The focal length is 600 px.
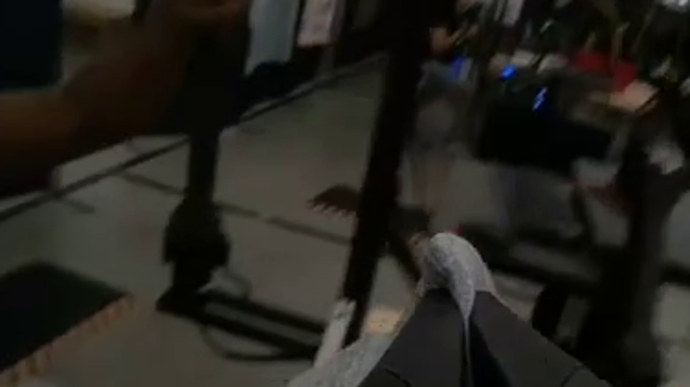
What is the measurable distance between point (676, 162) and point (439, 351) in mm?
765

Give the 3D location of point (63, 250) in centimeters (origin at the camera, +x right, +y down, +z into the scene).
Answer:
(-106.1, 21.9, 235.6)

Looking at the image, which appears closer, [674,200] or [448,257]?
[448,257]

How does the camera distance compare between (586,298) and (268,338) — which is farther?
(586,298)

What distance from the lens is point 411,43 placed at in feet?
2.221

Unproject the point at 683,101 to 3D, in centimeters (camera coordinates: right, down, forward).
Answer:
(41.4, -11.3, 69.3)

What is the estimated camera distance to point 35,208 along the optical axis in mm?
2616

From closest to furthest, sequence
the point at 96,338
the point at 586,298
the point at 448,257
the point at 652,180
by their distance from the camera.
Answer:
the point at 448,257, the point at 652,180, the point at 586,298, the point at 96,338

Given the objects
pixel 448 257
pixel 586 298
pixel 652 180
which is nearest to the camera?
pixel 448 257

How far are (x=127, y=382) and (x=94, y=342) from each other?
218 mm

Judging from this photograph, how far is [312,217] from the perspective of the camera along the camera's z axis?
288.9 centimetres

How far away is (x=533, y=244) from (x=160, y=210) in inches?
80.63

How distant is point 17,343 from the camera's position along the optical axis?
6.080ft

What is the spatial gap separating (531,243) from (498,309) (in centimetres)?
110.6

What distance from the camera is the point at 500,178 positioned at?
1414 mm

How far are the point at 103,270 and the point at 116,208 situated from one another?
512 millimetres

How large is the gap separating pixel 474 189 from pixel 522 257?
0.830ft

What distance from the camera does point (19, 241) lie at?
7.787 feet

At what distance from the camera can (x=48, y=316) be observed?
199.2 centimetres

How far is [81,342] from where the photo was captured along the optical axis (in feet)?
6.292

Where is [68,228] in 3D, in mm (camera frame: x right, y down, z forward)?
(-1111, 145, 2519)

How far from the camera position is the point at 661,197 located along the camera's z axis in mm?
729

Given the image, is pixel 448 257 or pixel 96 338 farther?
pixel 96 338
